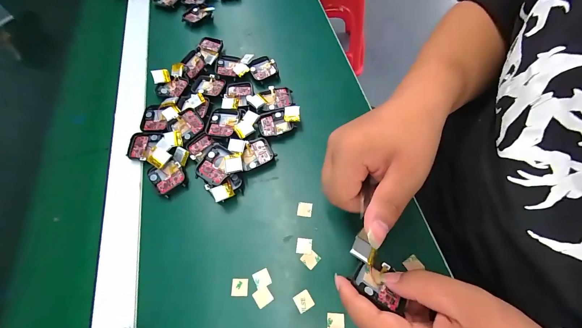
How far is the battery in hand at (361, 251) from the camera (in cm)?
23.3
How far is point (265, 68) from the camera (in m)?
0.38
